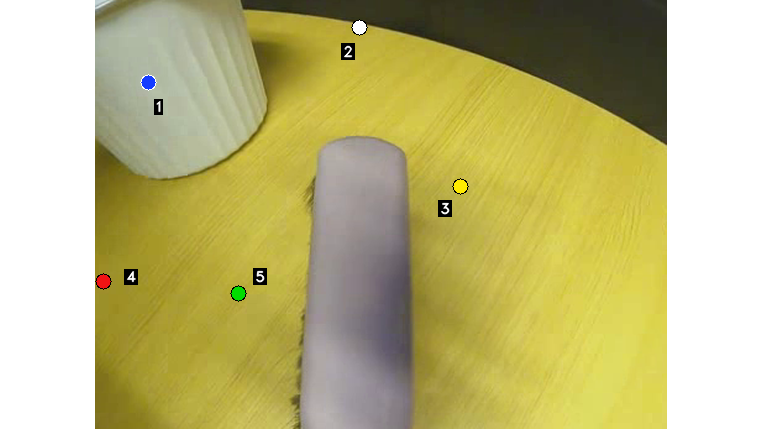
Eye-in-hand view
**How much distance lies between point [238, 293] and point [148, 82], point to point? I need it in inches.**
5.7

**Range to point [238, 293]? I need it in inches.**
8.0

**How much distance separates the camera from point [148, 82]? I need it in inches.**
6.9

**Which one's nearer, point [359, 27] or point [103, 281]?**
point [103, 281]

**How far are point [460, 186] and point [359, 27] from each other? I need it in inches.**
9.4

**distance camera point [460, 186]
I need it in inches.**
9.7

